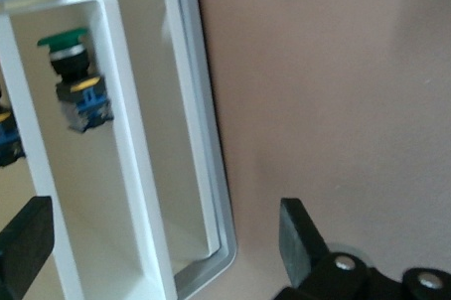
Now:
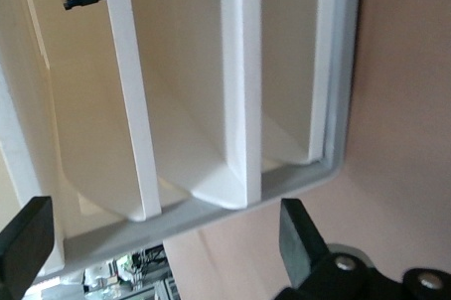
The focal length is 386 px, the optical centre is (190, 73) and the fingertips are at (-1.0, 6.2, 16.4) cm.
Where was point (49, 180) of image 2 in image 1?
out of view
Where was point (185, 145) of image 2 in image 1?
[105, 269]
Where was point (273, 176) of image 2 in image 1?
[184, 274]
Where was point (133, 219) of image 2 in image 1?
out of view
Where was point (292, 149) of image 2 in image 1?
[194, 245]
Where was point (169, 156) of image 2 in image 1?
[92, 283]
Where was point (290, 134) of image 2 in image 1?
[191, 233]
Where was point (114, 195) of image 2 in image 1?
out of view
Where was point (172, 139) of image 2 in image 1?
[92, 266]
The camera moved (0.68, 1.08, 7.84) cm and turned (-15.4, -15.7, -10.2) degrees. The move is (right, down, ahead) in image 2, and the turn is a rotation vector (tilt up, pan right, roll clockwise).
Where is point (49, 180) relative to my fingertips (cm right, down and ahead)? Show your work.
Match in image 1: out of view, so can't triangulate
Estimated depth ≈ 22.5 cm
Right of the camera = (x - centre x) · depth / focal length = (49 - 190) · 22.5 / 386 = -8.2 cm
Down from the camera = (y - centre y) · depth / focal length = (180 - 73) · 22.5 / 386 = 6.2 cm
Offset = (right, down, depth) - fingertips = (-8.2, 6.2, 22.5) - (-1.0, 6.2, 16.4) = (-7.2, 0.0, 6.1) cm
Is that point where the fingertips would close? no
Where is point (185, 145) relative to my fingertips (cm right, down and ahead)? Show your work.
Match in image 1: (105, 269)
Lens distortion: small
Corrected for the turn = (105, 269) rotated by (15.4, 15.7, 10.2) degrees = (194, 141)
Shift in x = 194 - 185 = 9 px, too small to triangulate
Estimated depth ≈ 33.2 cm
Right of the camera = (x - centre x) · depth / focal length = (185 - 190) · 33.2 / 386 = -0.4 cm
Down from the camera = (y - centre y) · depth / focal length = (145 - 73) · 33.2 / 386 = 6.2 cm
Offset = (right, down, depth) - fingertips = (-0.4, 6.2, 33.2) - (-1.0, 6.2, 16.4) = (0.6, 0.0, 16.8) cm
Is that point where the fingertips would close? no
